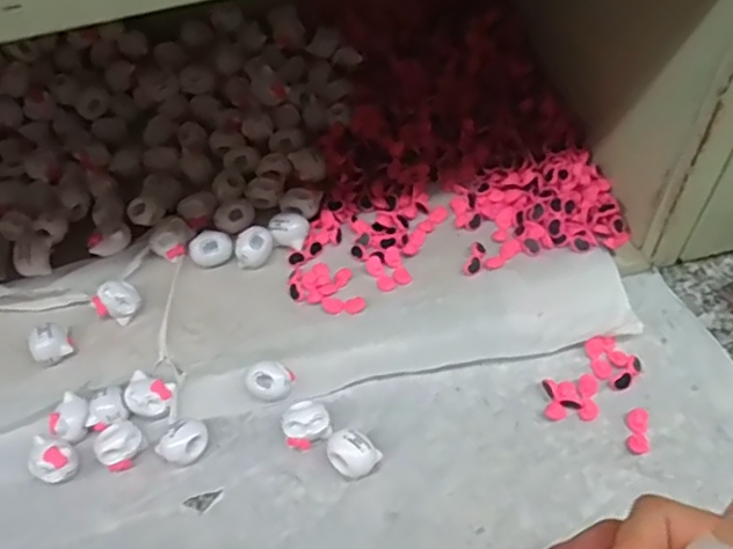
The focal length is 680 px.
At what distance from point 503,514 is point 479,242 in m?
0.160

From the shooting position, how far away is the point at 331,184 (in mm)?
442

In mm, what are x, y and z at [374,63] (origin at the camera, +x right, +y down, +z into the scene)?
(5, -158, 509)

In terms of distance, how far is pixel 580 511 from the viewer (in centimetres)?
34.4

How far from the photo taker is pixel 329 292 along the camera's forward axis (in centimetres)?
40.3

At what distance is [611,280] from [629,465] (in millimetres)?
107

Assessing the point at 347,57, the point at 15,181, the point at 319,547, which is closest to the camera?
the point at 319,547

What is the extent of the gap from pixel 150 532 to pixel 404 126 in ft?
0.990

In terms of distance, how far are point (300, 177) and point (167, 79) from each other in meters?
0.140

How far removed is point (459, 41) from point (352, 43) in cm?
8.2

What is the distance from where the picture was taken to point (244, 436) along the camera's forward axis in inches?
14.62

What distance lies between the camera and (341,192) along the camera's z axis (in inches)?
17.34

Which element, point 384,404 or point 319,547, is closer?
point 319,547

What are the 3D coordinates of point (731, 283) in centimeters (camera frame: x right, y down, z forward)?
(21.2, 0.5, 41.4)

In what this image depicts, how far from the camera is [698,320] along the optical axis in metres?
0.401

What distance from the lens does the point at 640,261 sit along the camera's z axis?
0.418 metres

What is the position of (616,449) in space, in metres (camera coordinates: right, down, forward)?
(0.128, 0.090, 0.359)

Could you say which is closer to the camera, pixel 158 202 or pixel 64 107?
pixel 158 202

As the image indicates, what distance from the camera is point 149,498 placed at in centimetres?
35.2

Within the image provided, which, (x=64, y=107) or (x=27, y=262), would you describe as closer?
(x=27, y=262)

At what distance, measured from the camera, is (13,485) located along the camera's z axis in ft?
1.166

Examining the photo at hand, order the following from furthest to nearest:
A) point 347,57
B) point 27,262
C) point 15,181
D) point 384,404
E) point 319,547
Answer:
point 347,57 → point 15,181 → point 27,262 → point 384,404 → point 319,547

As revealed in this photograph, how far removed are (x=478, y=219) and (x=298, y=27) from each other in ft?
0.742
